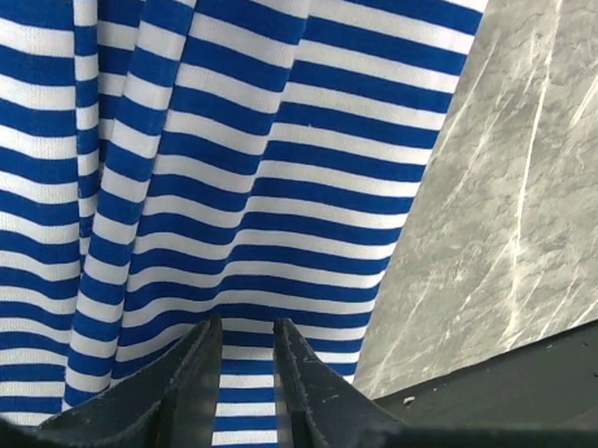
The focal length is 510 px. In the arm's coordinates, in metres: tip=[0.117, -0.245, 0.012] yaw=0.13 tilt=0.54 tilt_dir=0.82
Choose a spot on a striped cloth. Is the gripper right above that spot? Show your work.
Striped cloth: at (112, 147)
Where the gripper would land: (243, 327)
Error right in the image ≈ -0.029 m
Error up in the image ≈ 0.057 m
Image right, in the arm's axes = (cos(yaw), sin(yaw)) = (cos(0.13), sin(0.13)) = (0.992, 0.130)
Image up, in the arm's axes = (-sin(yaw), cos(yaw)) = (-0.130, 0.992)
Move = error right * image right + error up * image up = -0.029 * (0.992, 0.130) + 0.057 * (-0.130, 0.992) = (-0.036, 0.053) m
New position = tip + move = (0.117, -0.245) + (-0.036, 0.053) = (0.081, -0.192) m
Length of the move = sqrt((-0.036)^2 + 0.053^2) = 0.064 m
Lined up (within 0.02 m)? 0.064 >= 0.02, so no
